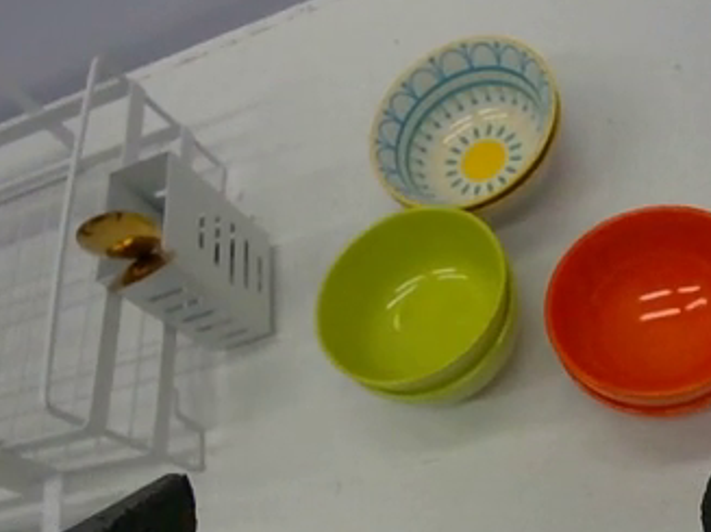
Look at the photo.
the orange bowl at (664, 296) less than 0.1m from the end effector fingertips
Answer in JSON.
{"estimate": false}

